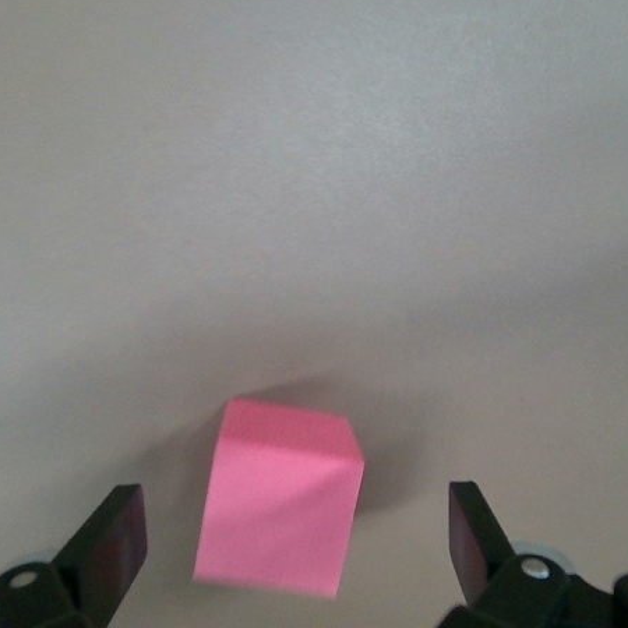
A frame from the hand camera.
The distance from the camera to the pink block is 21.6 centimetres.
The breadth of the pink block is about 6.0 centimetres.
